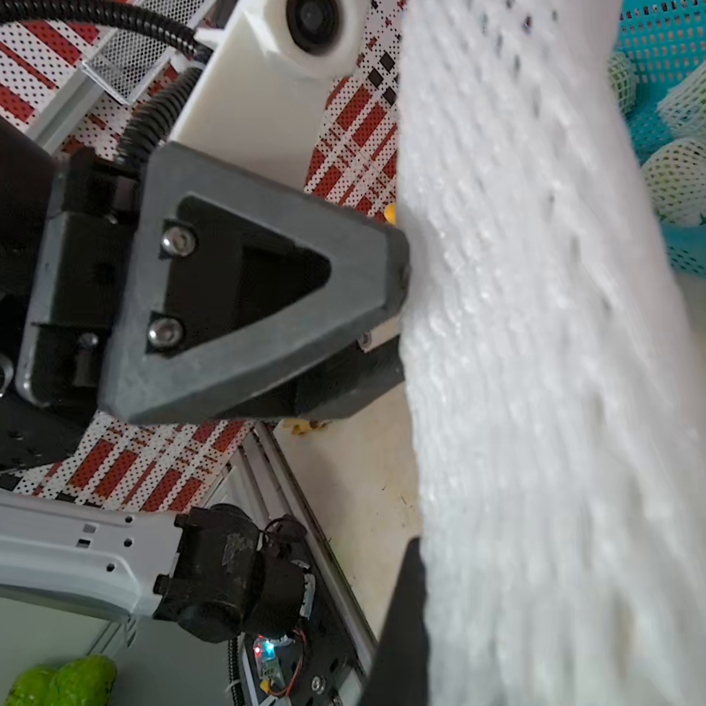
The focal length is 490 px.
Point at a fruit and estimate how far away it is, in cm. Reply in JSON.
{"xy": [79, 689], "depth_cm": 58.2}
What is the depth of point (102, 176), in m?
0.13
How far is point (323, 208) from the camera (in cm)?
10.0
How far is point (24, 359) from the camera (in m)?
0.12
